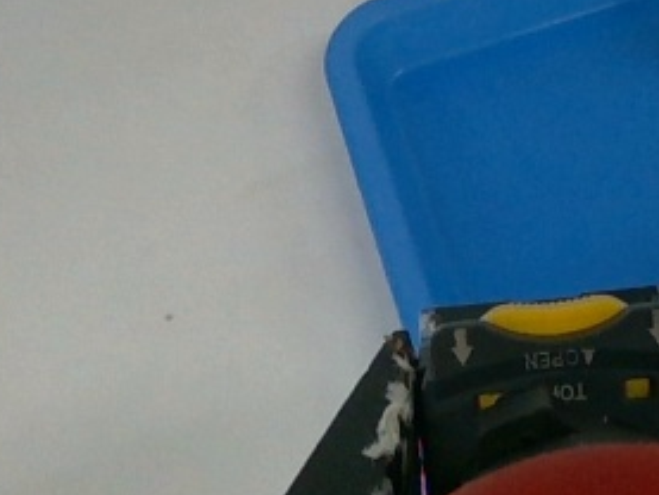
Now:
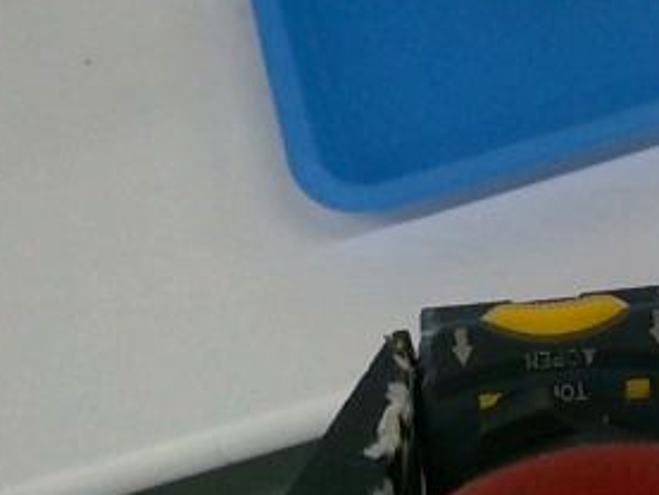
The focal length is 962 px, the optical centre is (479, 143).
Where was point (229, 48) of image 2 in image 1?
[351, 295]
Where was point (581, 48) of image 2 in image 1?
out of view
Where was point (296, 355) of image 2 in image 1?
out of view
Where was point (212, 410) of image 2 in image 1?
out of view
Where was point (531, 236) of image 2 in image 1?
out of view
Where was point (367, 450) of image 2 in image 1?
on the gripper
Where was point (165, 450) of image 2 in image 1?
out of view
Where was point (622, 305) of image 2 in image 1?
on the gripper
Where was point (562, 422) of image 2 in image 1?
on the gripper
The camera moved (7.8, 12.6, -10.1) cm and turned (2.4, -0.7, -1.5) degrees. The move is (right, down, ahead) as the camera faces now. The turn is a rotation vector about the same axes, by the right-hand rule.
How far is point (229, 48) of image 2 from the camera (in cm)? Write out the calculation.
Match in image 1: (351, 295)
Lens distortion: small
With the camera's turn undone = (351, 295) rotated by (-2.4, 0.7, 1.5) degrees = (358, 333)
Shift in y = 333 - 48 = 285 px
Pixels from centre = 333 - 143 = 190 px
Depth = (focal length · move down - pixels from centre · move ahead) / shift = (962 · 12.6 - 190 · (-10.1)) / 285 = (12121.2 - (-1919)) / 285 = 14040.2 / 285 = 49.3 cm
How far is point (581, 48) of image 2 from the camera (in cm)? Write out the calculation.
Match in image 1: out of view, so can't triangulate
Depth by eye ≈ 47.0 cm
